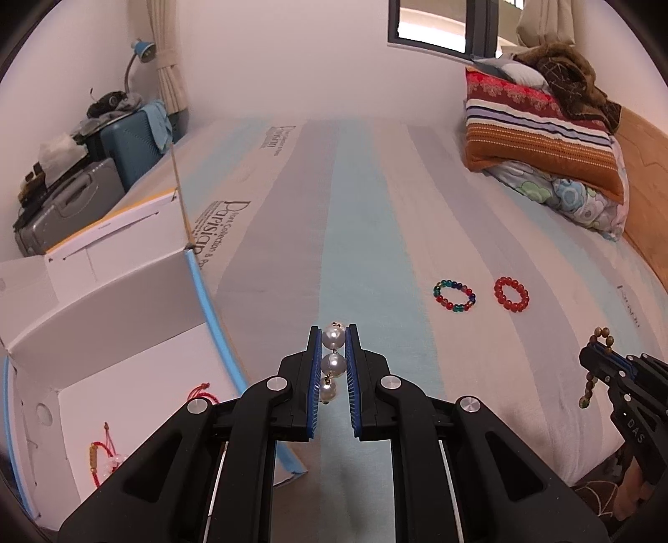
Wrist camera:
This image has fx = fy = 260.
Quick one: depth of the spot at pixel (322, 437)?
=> Approximately 0.22 metres
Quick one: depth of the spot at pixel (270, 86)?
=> Approximately 0.90 metres
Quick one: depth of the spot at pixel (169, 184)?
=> Approximately 0.63 metres
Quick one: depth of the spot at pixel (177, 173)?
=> Approximately 0.67 metres
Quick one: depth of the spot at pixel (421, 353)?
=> Approximately 0.29 metres
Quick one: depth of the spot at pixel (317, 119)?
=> Approximately 1.01 metres
